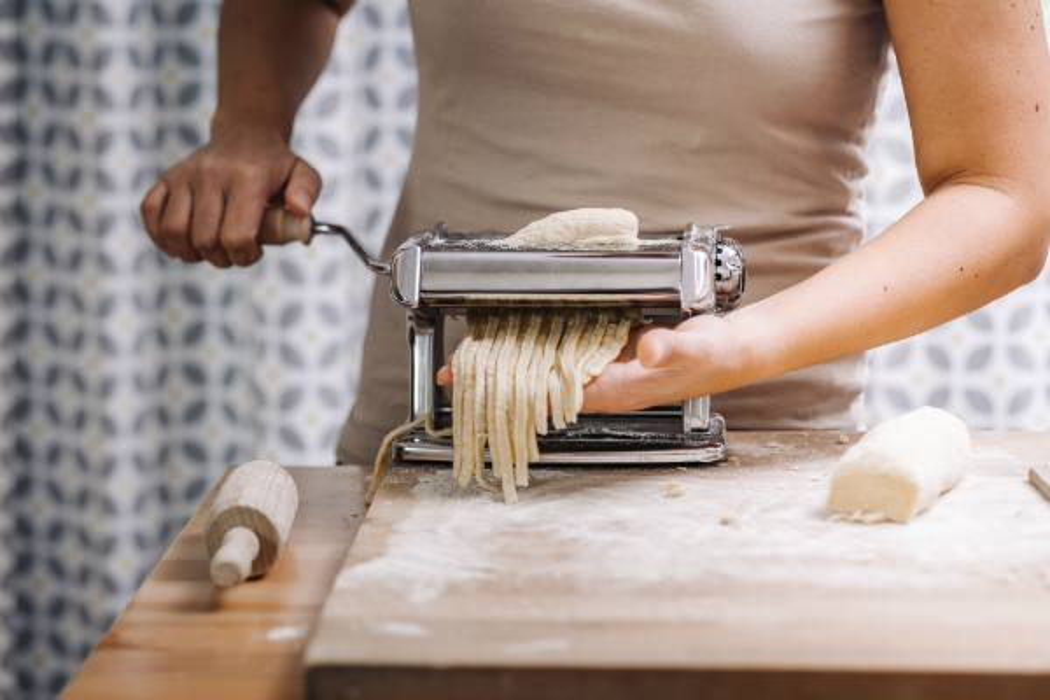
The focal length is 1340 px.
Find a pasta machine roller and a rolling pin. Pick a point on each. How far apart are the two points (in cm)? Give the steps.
Pasta machine roller: pixel (553, 282), depth ~ 79.8 cm
Rolling pin: pixel (251, 522), depth ~ 73.8 cm
Gap across the image ~ 21.6 cm
Depth gap = 79.8 - 73.8 = 6.0 cm
Total distance = sqrt(gap across the image**2 + depth gap**2) = sqrt(21.6**2 + 6.0**2) = 22.4 cm
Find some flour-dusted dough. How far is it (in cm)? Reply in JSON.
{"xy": [902, 466], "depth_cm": 75.0}
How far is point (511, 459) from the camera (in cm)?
80.9
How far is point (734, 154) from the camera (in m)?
0.97
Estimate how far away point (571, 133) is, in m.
0.99
